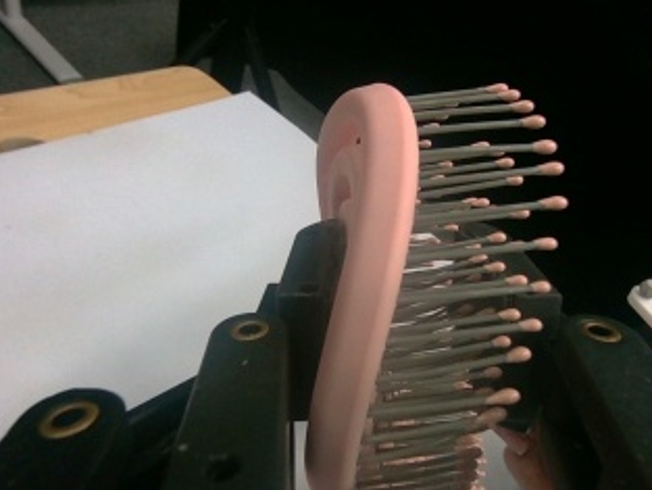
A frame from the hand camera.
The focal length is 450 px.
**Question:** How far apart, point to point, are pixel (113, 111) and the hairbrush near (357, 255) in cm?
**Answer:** 49.0cm

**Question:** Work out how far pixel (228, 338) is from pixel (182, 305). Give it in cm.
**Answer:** 27.6cm

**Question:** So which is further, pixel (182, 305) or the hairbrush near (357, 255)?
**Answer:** pixel (182, 305)

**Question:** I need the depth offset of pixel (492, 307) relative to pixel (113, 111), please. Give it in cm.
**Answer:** -39.8cm

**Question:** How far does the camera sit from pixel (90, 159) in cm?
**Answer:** 39.8cm

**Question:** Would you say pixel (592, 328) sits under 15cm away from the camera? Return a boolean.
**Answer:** true

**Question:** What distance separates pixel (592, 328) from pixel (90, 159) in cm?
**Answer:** 41.7cm

